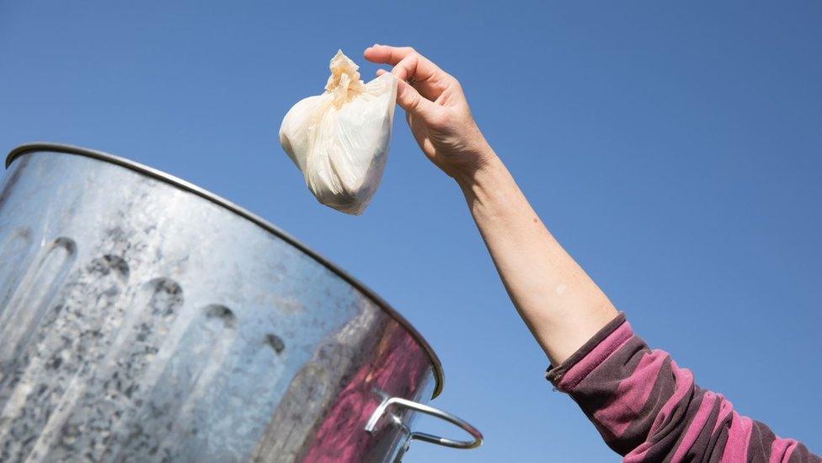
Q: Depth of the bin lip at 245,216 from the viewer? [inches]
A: I'd estimate 42.6 inches.
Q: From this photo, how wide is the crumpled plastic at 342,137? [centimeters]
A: Best guess: 11.9 centimeters.
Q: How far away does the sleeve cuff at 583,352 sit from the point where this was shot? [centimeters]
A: The sleeve cuff at 583,352 sits about 116.5 centimeters away.
